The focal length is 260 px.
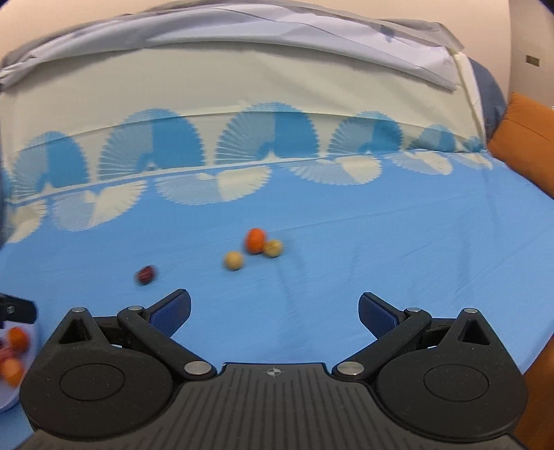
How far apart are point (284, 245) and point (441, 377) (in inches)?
13.97

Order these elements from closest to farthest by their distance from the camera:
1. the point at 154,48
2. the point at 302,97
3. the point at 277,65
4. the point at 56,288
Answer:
1. the point at 56,288
2. the point at 154,48
3. the point at 277,65
4. the point at 302,97

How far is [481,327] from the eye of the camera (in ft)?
0.213

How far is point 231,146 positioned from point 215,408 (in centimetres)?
62.3

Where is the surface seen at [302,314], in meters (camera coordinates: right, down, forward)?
(0.033, 0.098, 0.296)

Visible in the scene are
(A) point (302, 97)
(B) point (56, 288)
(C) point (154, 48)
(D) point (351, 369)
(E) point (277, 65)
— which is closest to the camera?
(D) point (351, 369)

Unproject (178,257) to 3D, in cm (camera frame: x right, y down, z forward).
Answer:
(-14.8, 3.9, 37.8)

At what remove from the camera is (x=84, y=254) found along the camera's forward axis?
1.241 feet

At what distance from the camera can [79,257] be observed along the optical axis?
0.373 metres

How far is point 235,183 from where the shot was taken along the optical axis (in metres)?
0.557

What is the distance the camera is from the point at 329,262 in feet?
1.199

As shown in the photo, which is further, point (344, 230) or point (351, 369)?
point (344, 230)

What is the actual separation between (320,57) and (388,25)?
0.304 meters

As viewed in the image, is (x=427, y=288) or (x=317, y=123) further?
(x=317, y=123)

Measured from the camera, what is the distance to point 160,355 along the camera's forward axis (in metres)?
0.061

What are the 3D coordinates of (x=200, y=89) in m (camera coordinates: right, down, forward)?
(-0.175, -0.337, 0.528)

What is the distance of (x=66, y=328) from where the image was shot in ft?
0.211

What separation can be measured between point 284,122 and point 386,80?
356mm

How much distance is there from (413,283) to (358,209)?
0.627ft

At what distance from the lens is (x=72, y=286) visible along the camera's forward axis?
12.53 inches

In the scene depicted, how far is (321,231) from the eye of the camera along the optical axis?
1.391 feet

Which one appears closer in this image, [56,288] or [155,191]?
[56,288]

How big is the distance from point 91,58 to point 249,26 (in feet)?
1.304
